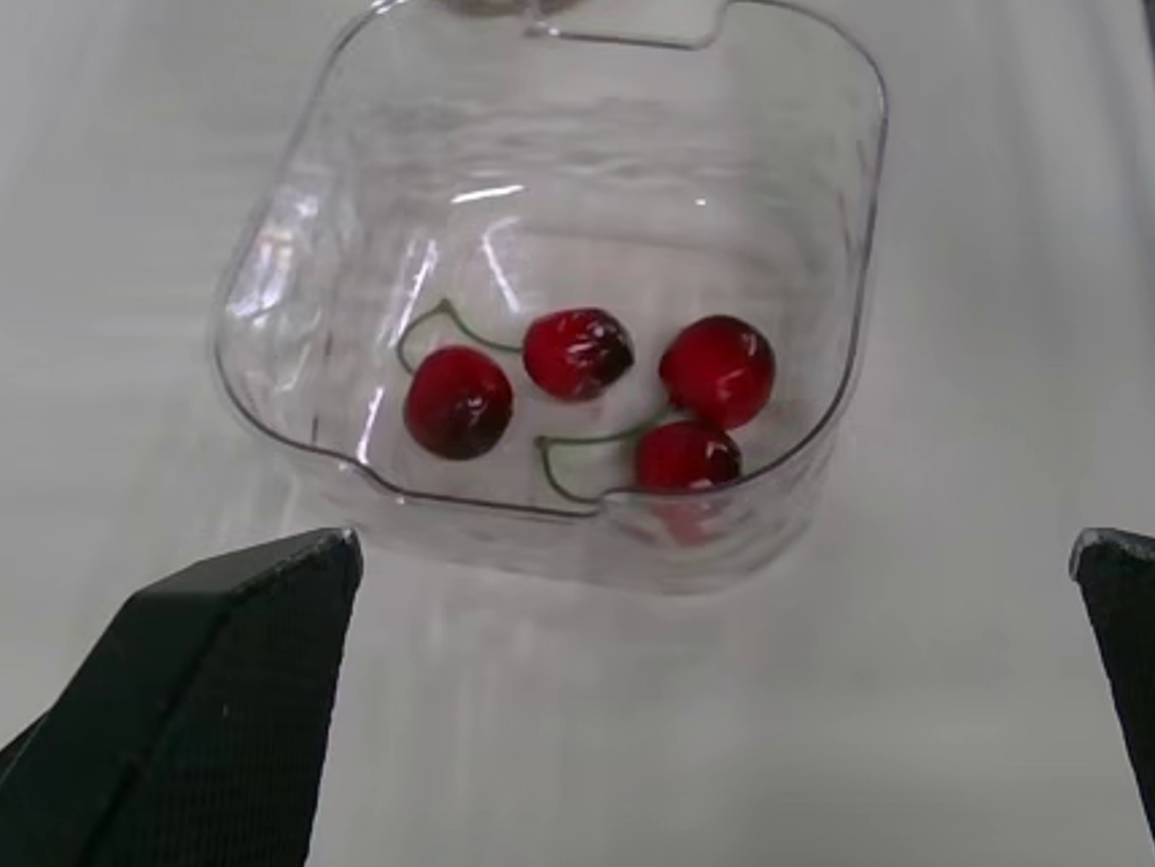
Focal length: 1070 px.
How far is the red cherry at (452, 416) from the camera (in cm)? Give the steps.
Physical span: about 3.1 cm
Edge pixels: (434, 453), (484, 354)
Apparent span = sqrt((484 - 434)^2 + (453 - 354)^2) = 111 px
Depth = focal length * physical span / apparent span = 1070 * 3.1 / 111 = 29.9 cm
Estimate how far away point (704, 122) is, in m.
0.364
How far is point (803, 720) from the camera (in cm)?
27.0
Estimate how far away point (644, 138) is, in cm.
36.2
